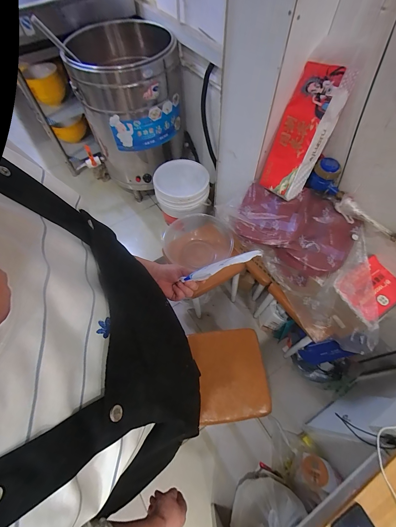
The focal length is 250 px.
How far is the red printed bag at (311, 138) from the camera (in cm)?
79.5
